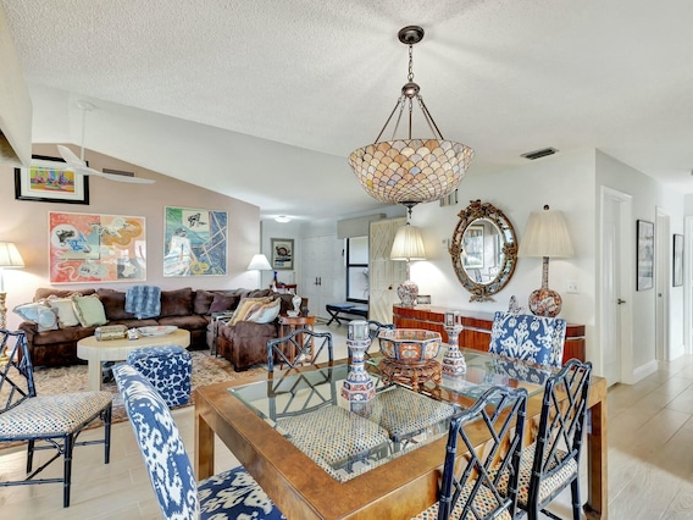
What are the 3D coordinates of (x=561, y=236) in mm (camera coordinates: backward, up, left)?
(-3251, 211, -1912)

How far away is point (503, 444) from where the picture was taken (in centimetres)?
124

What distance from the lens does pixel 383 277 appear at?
256 inches

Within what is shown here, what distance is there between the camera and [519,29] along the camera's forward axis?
168 centimetres

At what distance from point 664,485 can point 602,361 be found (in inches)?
50.1

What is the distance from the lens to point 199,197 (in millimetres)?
6541

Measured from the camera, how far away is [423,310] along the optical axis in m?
4.18

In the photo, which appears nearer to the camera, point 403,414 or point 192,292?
point 403,414

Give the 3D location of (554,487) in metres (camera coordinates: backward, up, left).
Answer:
(-1.38, -0.86, -0.79)

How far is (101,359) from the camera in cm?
342

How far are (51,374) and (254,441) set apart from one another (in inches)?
174

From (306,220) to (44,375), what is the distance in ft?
19.4

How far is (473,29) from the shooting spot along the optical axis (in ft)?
5.57

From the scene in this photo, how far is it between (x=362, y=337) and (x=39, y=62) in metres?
2.26

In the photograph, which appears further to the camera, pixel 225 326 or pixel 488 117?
pixel 225 326

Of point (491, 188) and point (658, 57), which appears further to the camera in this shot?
point (491, 188)

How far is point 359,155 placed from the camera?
5.74 feet

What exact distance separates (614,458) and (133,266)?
20.5 ft

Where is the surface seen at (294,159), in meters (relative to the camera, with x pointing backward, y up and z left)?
(-4.83, 1.28, 0.65)

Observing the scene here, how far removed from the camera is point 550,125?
276cm

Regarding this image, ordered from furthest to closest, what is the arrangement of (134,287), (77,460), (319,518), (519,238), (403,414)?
(134,287) → (519,238) → (77,460) → (403,414) → (319,518)

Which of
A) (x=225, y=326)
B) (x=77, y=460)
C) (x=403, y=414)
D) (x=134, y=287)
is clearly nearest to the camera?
(x=403, y=414)

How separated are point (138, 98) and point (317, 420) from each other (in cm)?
233
